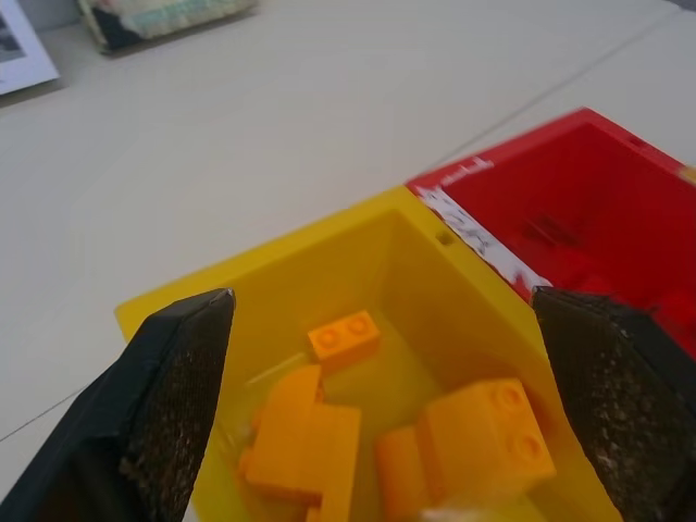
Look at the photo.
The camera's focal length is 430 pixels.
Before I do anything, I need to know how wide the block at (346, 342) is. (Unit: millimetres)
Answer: 21 mm
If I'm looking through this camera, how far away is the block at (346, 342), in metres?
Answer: 0.187 m
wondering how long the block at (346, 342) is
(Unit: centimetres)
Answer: 3.0 cm
